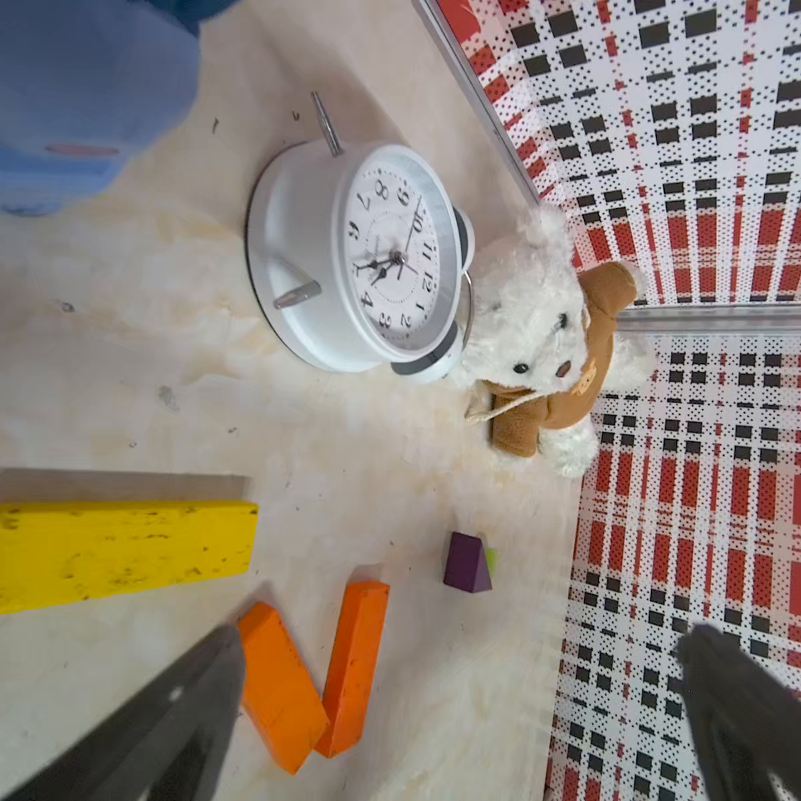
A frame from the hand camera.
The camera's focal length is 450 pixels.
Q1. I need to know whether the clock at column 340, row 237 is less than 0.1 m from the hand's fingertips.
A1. Nope.

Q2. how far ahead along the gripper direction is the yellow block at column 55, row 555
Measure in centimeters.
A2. 5 cm.

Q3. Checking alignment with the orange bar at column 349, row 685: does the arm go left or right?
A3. Left.

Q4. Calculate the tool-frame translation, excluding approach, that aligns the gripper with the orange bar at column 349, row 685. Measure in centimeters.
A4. Left by 7 cm, down by 18 cm.

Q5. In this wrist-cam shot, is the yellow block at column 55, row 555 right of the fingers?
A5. Nope.

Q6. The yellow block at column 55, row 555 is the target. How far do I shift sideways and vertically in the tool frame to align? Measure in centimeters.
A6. Left by 13 cm, down by 2 cm.

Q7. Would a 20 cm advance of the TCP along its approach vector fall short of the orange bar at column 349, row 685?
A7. Nope.

